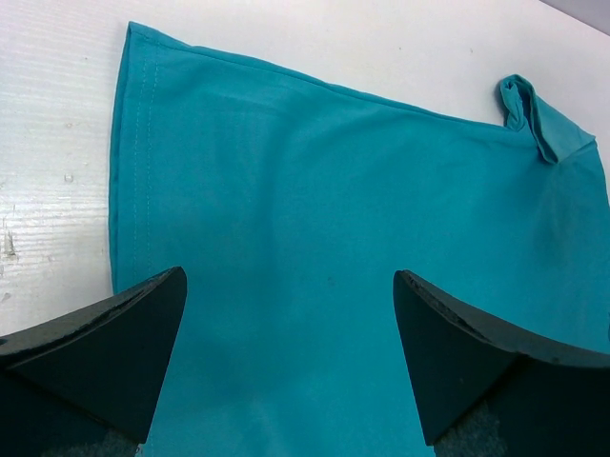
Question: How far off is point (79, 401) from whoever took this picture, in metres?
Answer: From the viewpoint of this photo, point (79, 401) is 0.08 m away.

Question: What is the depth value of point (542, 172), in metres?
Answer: The camera is separated from point (542, 172) by 0.41 m.

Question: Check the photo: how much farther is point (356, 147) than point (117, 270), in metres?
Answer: Taking point (117, 270) as the reference, point (356, 147) is farther away by 0.09 m.

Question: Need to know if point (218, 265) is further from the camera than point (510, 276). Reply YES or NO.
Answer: NO

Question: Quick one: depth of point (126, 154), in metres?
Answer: Measured from the camera, point (126, 154) is 0.22 m away.

